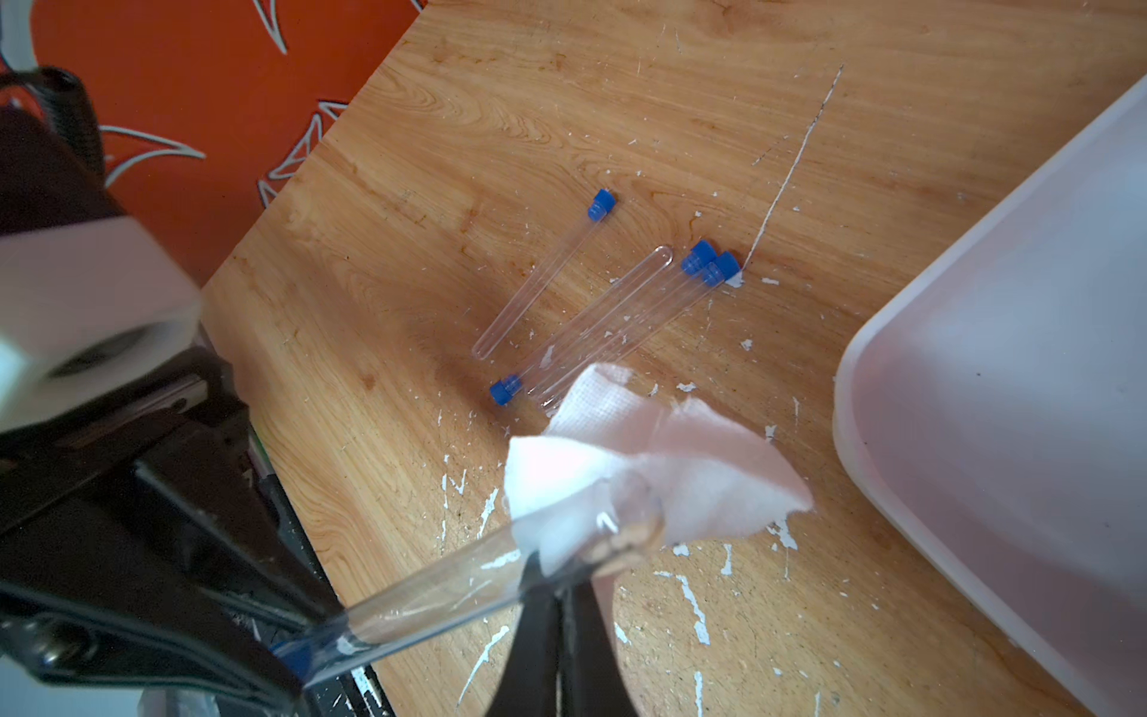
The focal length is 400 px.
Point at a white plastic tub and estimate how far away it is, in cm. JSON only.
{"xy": [989, 419], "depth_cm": 19.6}
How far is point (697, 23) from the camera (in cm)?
36.0
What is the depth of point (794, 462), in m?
0.224
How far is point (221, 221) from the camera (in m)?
0.561
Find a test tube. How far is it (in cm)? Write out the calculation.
Position in the image: (575, 237)
Edge pixels: (474, 356), (611, 194)
Size in the image = sqrt((611 - 474)^2 + (356 - 194)^2) = 212 px
Physical size: about 16.4 cm
Distance from the camera = focal length * physical size / size in the image = 400 * 16.4 / 212 = 30.9 cm
